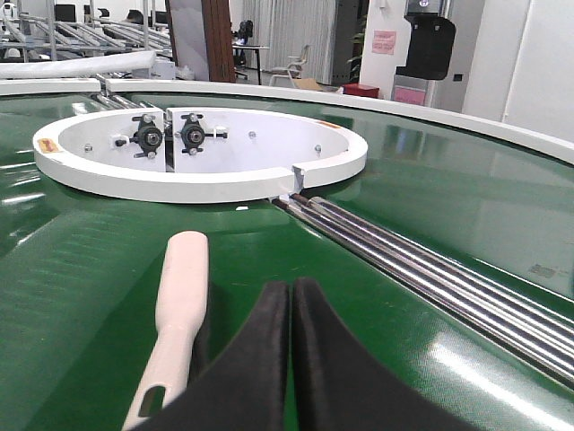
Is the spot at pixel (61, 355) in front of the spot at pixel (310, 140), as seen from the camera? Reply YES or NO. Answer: YES.
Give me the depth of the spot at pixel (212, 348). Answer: The camera is 37.1 cm from the spot at pixel (212, 348).
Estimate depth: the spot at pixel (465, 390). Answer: 34.5 cm or so.
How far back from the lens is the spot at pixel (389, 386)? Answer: Roughly 6.9 cm from the viewpoint.
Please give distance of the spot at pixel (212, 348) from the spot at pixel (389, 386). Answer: I'd say 32.7 cm.
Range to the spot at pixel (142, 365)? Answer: 34.3 cm.
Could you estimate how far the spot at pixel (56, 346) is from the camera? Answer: Roughly 35.6 cm from the viewpoint.
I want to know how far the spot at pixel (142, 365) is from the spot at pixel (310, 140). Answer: ~81.3 cm
